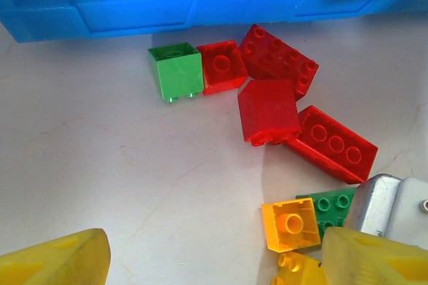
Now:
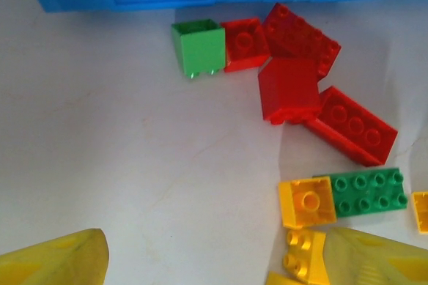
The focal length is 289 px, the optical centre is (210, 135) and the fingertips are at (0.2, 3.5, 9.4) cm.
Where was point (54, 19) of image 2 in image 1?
[27, 49]
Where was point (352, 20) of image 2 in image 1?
[329, 38]
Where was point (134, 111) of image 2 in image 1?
[112, 138]
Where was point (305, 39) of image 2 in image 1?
[282, 59]
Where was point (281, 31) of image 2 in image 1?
[258, 52]
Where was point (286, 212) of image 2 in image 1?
[270, 235]
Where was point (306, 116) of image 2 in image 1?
[287, 136]
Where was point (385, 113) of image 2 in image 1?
[364, 131]
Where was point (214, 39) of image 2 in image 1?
[191, 62]
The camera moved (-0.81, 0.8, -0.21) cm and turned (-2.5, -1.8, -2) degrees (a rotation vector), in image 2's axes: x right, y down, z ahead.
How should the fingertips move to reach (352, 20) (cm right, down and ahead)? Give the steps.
In image 1: (329, 38)
Lens distortion: small
Without the rotation = (329, 38) rotated by (2.5, 1.8, 2) degrees = (345, 27)
Parallax in x = 345 - 352 = -7 px, too small to triangulate
Estimated depth ≈ 25.9 cm
Right of the camera ≈ 12.9 cm
Down from the camera ≈ -10.5 cm
From the fingertips = (right, down, depth) - fingertips = (12.9, -10.5, 25.9) - (0.2, 3.5, 9.4) = (12.7, -14.0, 16.5) cm
Would closing now pinch that exact spot? no
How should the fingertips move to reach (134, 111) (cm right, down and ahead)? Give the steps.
In image 1: (112, 138)
Lens distortion: small
Without the rotation = (112, 138) rotated by (2.5, 1.8, 2) degrees = (122, 122)
Parallax in x = 122 - 134 = -12 px
Pixels from centre = 122 - 210 = -88 px
Depth = (focal length * move right - pixels from centre * move ahead) / parallax = (289 * (-0.81) - (-88) * (-0.21)) / (-12) = (-234.09 - 18.48) / (-12) = -252.57 / (-12) = 21.0 cm
Right of the camera = (x - centre x) * depth / focal length = (134 - 210) * 21.0 / 289 = -5.5 cm
Down from the camera = (y - centre y) * depth / focal length = (111 - 135) * 21.0 / 289 = -1.7 cm
From the fingertips = (right, down, depth) - fingertips = (-5.5, -1.7, 21.0) - (0.2, 3.5, 9.4) = (-5.7, -5.2, 11.6) cm
Would closing now pinch that exact spot? no
